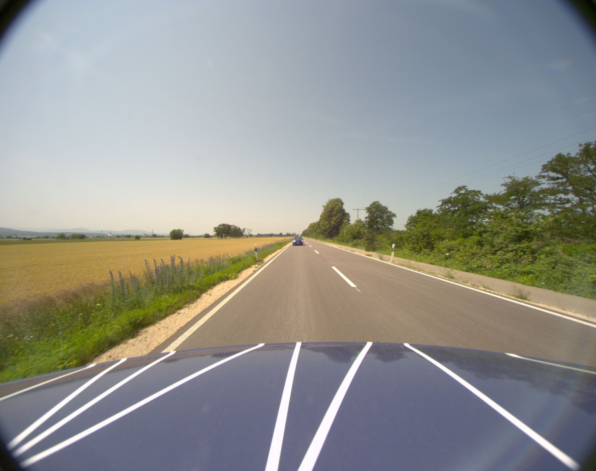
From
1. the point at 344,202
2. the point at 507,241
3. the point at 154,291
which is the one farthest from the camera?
the point at 344,202

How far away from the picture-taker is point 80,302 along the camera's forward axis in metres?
4.65

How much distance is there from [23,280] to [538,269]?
24.1 m

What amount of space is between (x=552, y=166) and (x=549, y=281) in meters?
31.2

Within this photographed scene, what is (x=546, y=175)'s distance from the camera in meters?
27.9

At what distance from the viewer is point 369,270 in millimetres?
9907

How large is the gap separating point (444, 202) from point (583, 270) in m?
43.5

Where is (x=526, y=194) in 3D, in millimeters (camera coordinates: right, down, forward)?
(36448, -6947, 33573)

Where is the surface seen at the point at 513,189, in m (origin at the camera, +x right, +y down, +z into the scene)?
(36.14, -8.18, 35.36)

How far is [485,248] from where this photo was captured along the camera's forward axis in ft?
37.0

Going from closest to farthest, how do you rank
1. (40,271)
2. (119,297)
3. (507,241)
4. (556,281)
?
(119,297)
(556,281)
(507,241)
(40,271)

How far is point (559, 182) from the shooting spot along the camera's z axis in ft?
82.1

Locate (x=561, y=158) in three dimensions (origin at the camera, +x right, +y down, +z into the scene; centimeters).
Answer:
(3244, -982, 2585)

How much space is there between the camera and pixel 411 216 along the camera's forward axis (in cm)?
5618

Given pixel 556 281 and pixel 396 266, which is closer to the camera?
pixel 556 281

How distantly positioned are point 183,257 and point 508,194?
1945 inches

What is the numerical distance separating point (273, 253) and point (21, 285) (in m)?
15.2

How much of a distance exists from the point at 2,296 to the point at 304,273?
1193 centimetres

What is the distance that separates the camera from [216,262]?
34.5ft

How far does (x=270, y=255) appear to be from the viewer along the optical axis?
734 inches

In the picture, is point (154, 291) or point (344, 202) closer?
point (154, 291)

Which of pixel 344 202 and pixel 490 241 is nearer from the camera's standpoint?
pixel 490 241

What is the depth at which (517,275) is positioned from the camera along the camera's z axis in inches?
338
